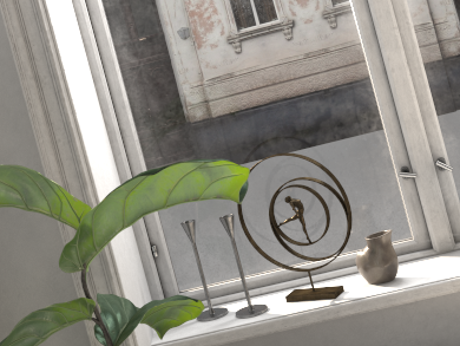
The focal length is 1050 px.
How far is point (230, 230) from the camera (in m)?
2.978
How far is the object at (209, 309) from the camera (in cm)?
309.9
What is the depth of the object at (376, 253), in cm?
299.1
